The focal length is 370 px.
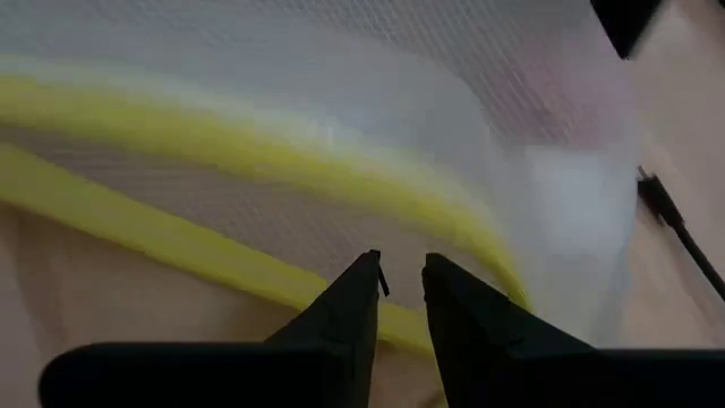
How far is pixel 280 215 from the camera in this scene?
14.5 cm

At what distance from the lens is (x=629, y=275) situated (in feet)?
0.591

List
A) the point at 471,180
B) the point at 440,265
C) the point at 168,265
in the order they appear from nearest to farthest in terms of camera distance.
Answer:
the point at 440,265, the point at 168,265, the point at 471,180

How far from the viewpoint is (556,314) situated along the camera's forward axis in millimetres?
166

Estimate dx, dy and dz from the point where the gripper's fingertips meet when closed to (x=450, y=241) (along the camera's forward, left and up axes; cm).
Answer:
(5.2, -2.7, 0.3)

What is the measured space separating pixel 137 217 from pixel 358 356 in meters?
0.109

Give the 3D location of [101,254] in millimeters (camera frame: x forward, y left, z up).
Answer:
(127, 92, -17)

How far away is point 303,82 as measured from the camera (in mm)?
162

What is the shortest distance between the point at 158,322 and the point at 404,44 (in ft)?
0.525

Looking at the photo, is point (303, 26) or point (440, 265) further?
point (303, 26)

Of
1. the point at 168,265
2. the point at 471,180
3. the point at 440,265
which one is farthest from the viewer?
the point at 471,180

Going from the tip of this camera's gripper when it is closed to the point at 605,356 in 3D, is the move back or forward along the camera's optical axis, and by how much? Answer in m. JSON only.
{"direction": "back", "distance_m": 0.073}

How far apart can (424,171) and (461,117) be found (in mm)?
39

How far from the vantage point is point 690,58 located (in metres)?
0.259

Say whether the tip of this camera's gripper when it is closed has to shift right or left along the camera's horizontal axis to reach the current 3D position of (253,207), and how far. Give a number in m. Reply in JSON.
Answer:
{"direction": "left", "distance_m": 0.054}

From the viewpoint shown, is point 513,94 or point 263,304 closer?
point 263,304

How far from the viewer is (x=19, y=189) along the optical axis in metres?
0.122

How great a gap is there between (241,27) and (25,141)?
0.091 metres

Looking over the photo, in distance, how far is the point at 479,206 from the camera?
0.558 ft

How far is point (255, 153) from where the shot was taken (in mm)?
146

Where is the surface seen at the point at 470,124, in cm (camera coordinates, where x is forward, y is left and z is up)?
(18.2, -5.2, 4.0)

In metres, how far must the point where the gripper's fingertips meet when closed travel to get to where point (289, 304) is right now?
0.050

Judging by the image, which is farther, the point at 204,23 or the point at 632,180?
the point at 632,180

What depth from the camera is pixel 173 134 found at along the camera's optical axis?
14.0 centimetres

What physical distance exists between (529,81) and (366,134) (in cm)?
9.7

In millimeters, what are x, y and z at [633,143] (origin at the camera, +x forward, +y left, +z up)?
(213, -157, 36)

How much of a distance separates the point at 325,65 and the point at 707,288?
0.224 metres
